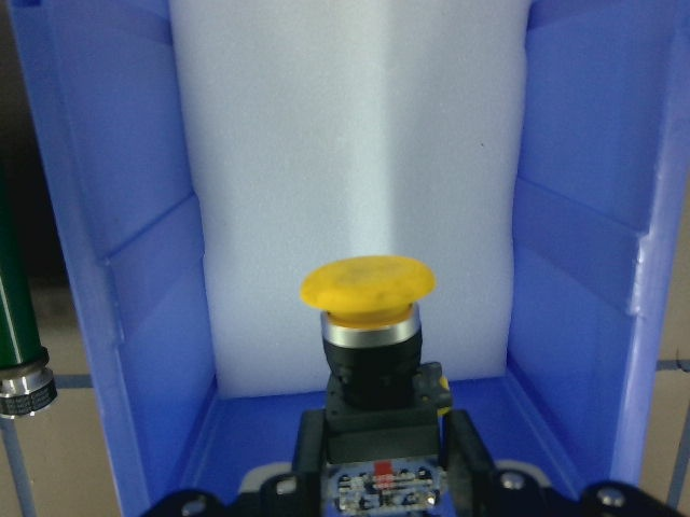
farther from camera: point (121, 162) or point (321, 120)? -> point (321, 120)
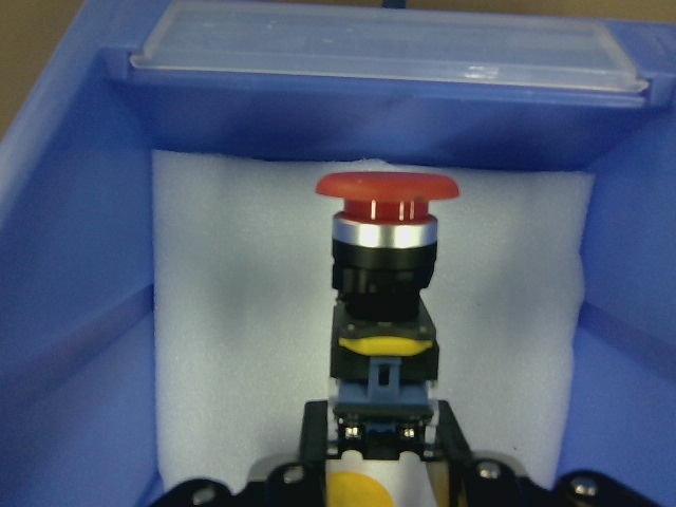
farther from camera: point (149, 353) or point (389, 274)? -> point (149, 353)
